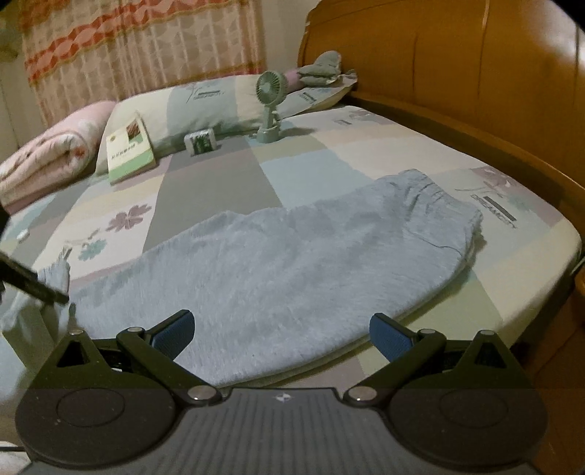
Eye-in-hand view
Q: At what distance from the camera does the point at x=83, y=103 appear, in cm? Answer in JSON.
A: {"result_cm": 168.9}
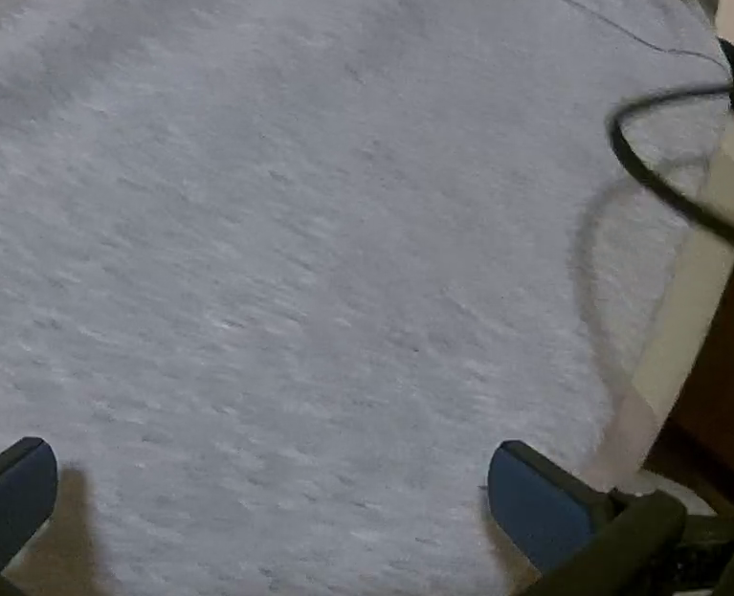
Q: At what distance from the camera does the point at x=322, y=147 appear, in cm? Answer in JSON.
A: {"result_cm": 24.8}
